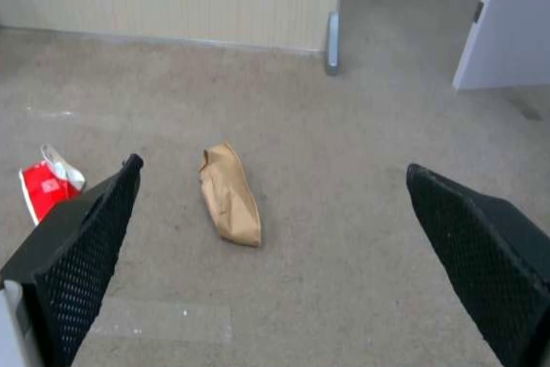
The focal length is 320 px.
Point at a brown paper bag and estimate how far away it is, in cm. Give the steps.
Position in the image: (231, 196)
Edges: (210, 146), (246, 245)
Size in pixels = sqrt((246 - 210)**2 + (245 - 146)**2) = 105 px
Actual size ~ 18.5 cm
Distance = focal length * actual size / size in pixels = 320 * 18.5 / 105 = 56.4 cm
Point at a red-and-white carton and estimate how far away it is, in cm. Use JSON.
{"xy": [48, 186], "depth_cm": 58.9}
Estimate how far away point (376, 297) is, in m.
0.500
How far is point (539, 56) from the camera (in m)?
0.971
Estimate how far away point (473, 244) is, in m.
0.088
